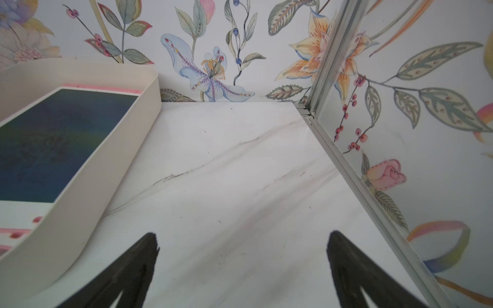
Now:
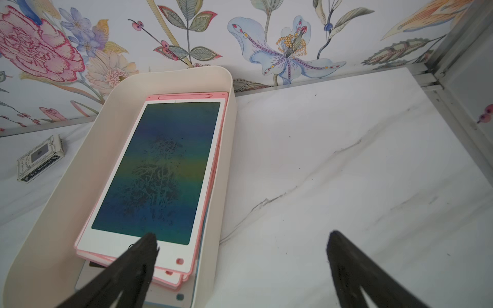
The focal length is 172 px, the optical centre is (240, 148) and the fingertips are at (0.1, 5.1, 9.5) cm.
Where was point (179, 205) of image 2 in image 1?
[60, 169]
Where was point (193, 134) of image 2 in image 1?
[106, 115]
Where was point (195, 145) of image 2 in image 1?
[104, 123]
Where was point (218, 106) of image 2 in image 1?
[136, 98]
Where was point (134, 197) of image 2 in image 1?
[0, 161]
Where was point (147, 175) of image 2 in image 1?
[30, 142]
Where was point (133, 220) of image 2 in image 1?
out of view
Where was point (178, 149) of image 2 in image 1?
[84, 124]
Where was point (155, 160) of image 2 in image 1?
[49, 130]
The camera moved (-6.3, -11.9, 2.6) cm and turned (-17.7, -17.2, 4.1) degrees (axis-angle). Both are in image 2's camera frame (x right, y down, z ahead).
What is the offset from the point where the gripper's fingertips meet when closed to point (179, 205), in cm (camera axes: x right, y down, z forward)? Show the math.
Match in image 1: (60, 169)
Lens distortion: small
Without the rotation = (60, 169) rotated by (17.7, 17.2, -4.1) degrees = (144, 125)
Shift in y = 125 − 205 = -80 px
Pixels from centre = 125 − 148 = -23 px
Depth = (focal length × move down − pixels from centre × move ahead) / shift = (172 × (-11.9) − (-23) × 2.6) / (-80) = (-2046.8 − (-59.8)) / (-80) = -1987 / (-80) = 24.8 cm
Right of the camera ≈ -8.9 cm
Down from the camera ≈ 7.8 cm
From the fingertips = (right, down, depth) − fingertips = (-8.9, 7.8, 24.8) − (0.1, 5.1, 9.5) = (-9.0, 2.7, 15.3) cm
Would the fingertips close on that exact spot? no
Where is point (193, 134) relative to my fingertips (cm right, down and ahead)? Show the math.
Match in image 1: (106, 115)
Lens distortion: small
Without the rotation = (106, 115) rotated by (17.7, 17.2, -4.1) degrees = (163, 73)
Shift in y = 73 − 134 = -61 px
Pixels from centre = 73 − 148 = -75 px
Depth = (focal length × move down − pixels from centre × move ahead) / shift = (172 × (-11.9) − (-75) × 2.6) / (-61) = (-2046.8 − (-195)) / (-61) = -1851.8 / (-61) = 30.4 cm
Right of the camera ≈ -8.4 cm
Down from the camera ≈ -2.2 cm
From the fingertips = (right, down, depth) − fingertips = (-8.4, -2.2, 30.4) − (0.1, 5.1, 9.5) = (-8.5, -7.3, 20.9) cm
Would the fingertips close on that exact spot? no
